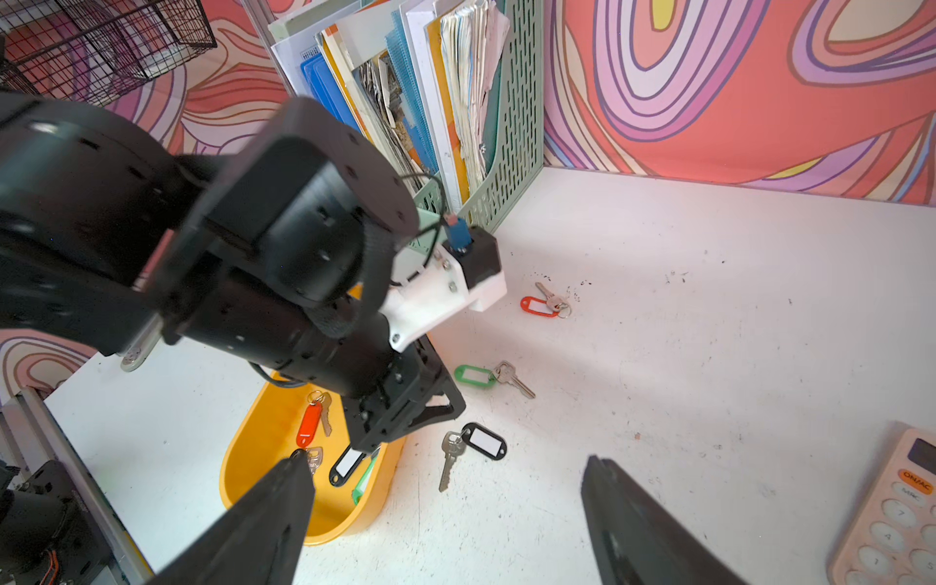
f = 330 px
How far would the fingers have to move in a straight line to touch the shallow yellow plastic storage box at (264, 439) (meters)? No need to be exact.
0.35
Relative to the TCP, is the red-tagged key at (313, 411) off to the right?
no
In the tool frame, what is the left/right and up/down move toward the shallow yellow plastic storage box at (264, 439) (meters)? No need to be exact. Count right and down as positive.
[-0.21, 0.21]
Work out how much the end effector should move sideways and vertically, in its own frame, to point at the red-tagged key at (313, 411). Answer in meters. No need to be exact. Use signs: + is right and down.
[-0.17, 0.21]
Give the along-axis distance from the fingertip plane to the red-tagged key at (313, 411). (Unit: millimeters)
230
